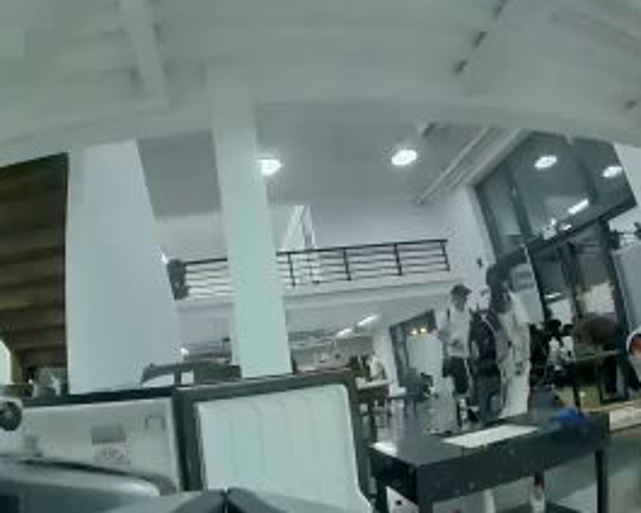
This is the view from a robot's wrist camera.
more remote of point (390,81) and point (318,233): Point (318,233).
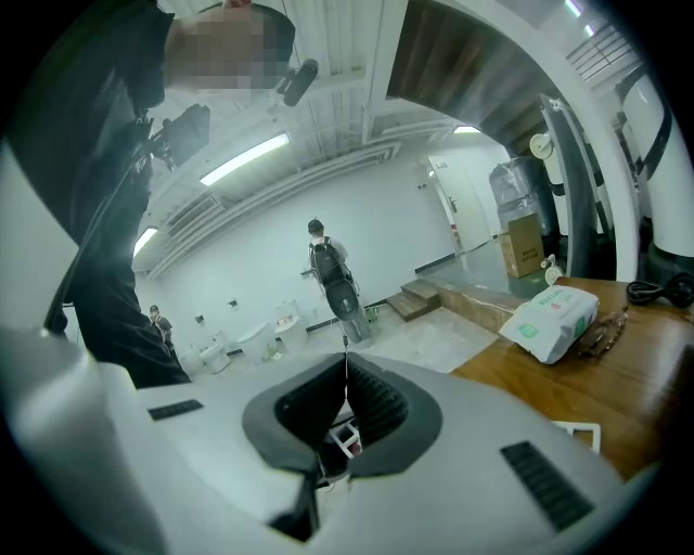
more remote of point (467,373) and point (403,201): Point (403,201).
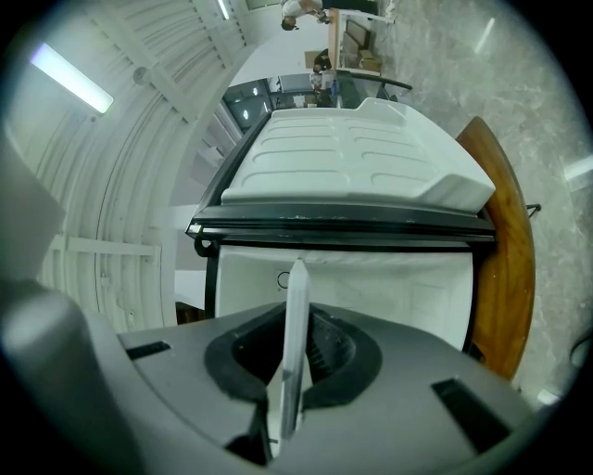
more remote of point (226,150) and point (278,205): Point (226,150).
